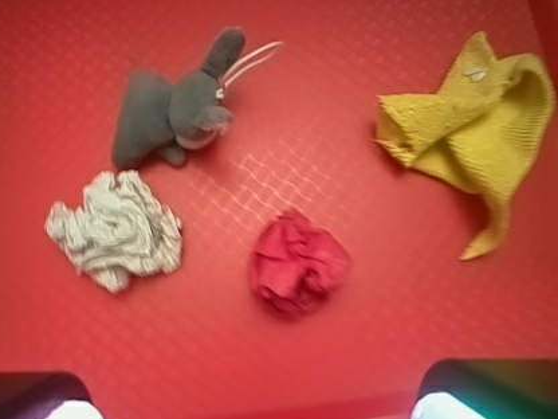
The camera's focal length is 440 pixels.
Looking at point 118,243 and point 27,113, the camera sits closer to point 118,243.
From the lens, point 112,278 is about 21.9 cm away.
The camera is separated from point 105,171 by 24.4 cm.
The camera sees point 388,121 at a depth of 24.0 cm.
